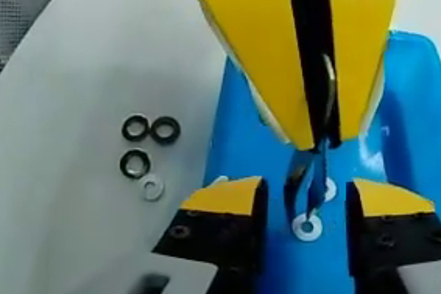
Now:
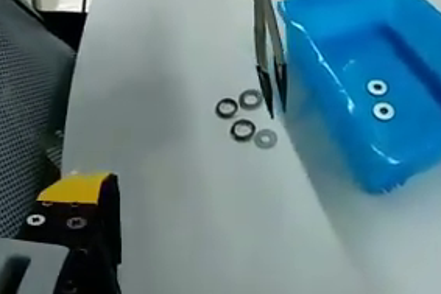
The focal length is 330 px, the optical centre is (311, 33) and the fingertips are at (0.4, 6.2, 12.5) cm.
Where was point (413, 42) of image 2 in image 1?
[412, 138]
